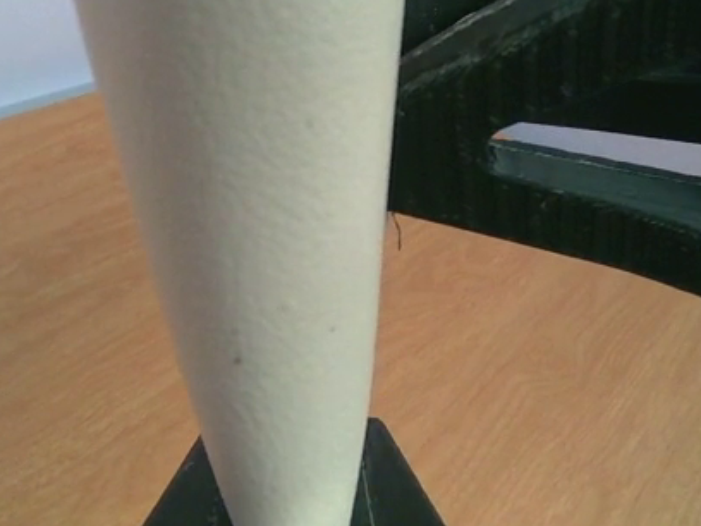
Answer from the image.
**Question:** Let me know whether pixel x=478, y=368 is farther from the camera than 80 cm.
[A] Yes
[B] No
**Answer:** B

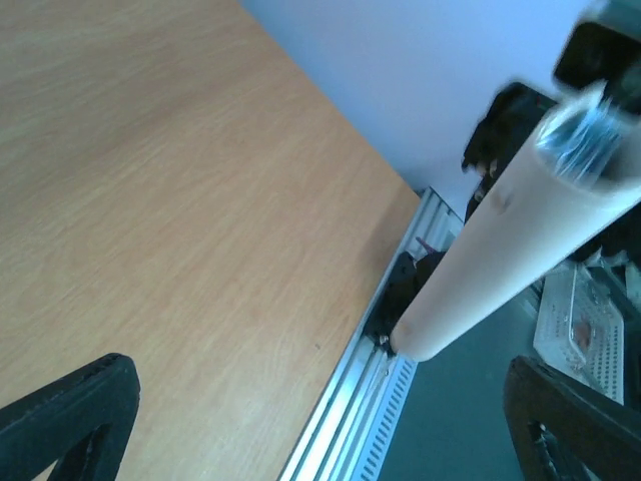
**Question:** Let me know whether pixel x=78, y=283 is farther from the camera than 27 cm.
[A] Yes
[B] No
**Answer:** A

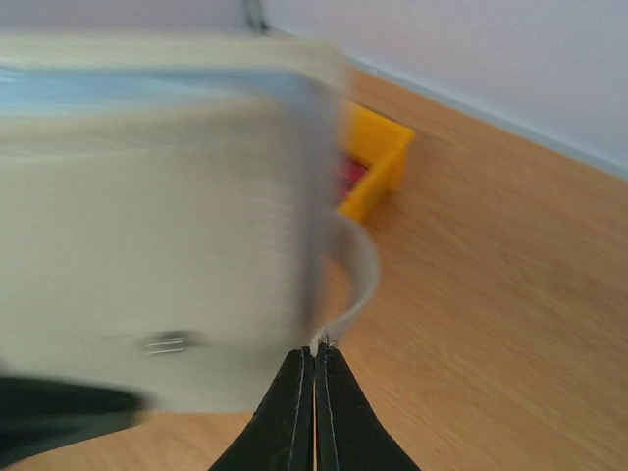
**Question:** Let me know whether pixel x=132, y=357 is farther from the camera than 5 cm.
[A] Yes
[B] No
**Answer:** A

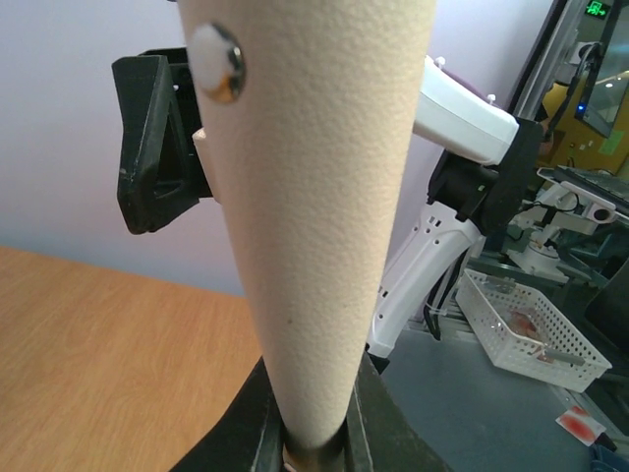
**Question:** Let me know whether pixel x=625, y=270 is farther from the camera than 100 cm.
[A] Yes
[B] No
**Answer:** A

